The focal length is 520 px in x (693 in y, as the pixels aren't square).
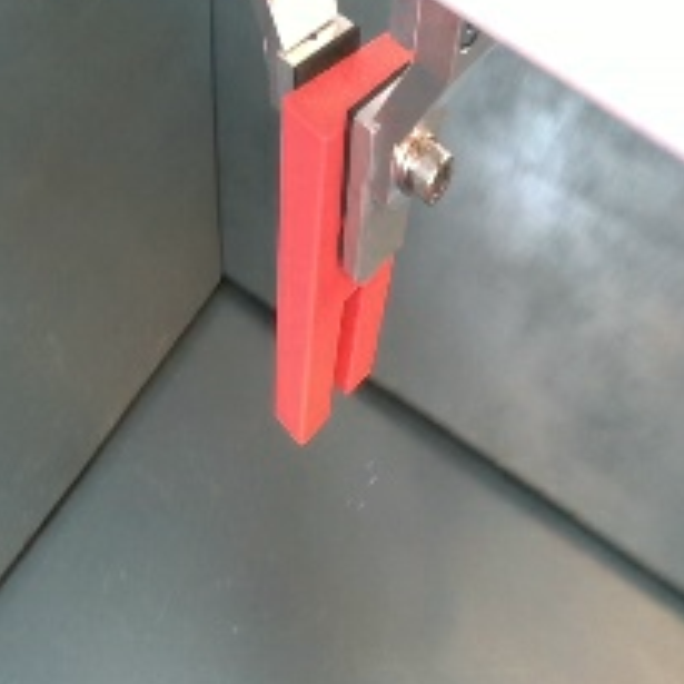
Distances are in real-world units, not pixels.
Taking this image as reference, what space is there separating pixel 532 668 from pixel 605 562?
0.222 ft

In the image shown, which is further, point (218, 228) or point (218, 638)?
point (218, 228)

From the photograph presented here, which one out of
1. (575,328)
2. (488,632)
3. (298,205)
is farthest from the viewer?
(575,328)

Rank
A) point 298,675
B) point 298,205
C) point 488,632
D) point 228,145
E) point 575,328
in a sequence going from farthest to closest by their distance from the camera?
point 228,145 > point 575,328 > point 488,632 > point 298,675 > point 298,205

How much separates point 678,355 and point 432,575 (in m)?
0.15

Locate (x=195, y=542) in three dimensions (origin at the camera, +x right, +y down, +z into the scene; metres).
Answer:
(-0.076, 0.077, 0.265)

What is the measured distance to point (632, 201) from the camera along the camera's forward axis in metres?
0.28

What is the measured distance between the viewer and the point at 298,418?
0.613ft

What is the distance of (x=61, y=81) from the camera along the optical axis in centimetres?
25.8

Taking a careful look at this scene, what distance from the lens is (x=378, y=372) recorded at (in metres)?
0.32

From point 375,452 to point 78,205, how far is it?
0.19 m

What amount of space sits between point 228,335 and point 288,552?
0.364ft

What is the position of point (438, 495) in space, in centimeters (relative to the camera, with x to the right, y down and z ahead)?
(5.4, 6.5, 30.0)

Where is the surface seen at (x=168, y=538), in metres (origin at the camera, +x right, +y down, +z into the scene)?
(-0.089, 0.076, 0.263)

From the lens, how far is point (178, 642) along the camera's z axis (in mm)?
242

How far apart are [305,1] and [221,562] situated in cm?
20.7

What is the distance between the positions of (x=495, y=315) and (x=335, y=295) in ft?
0.54

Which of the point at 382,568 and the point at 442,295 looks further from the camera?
the point at 442,295

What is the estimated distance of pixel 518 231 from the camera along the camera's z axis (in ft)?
0.97

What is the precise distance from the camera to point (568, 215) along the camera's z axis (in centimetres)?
29.1

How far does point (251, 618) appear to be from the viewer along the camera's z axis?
253mm

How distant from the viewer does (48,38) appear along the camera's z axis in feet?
0.83

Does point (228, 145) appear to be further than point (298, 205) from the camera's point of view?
Yes
